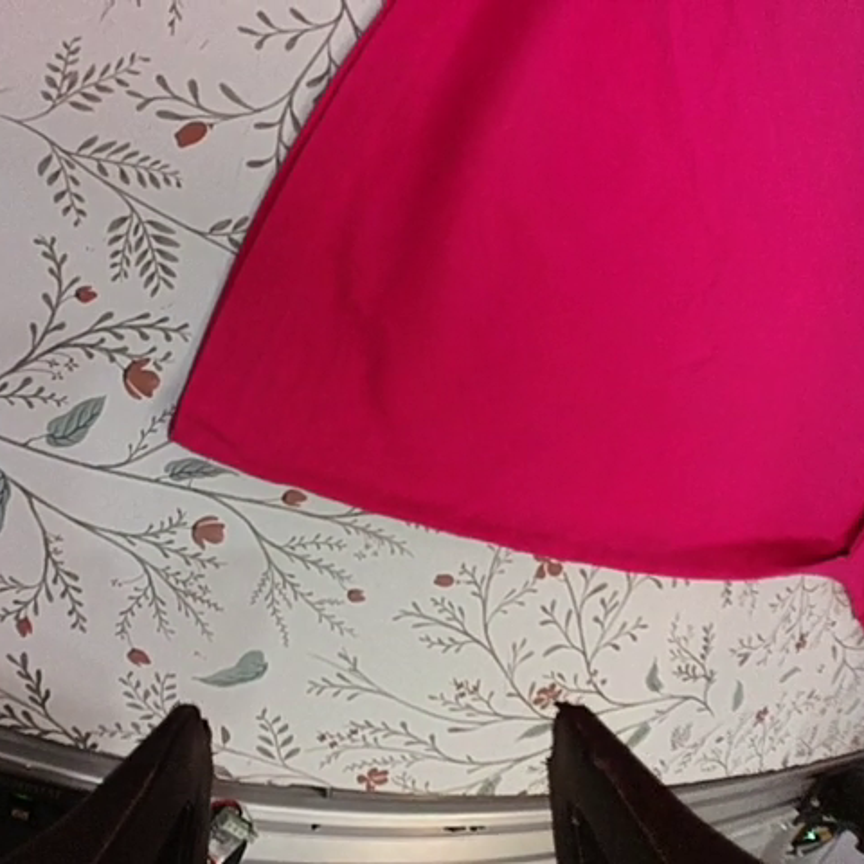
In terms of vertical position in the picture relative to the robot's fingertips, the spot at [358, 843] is further down.
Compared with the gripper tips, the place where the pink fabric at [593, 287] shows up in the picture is higher.
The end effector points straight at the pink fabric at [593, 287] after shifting 84 millimeters right and 37 millimeters up.
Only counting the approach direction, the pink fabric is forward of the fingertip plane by 169 millimeters.
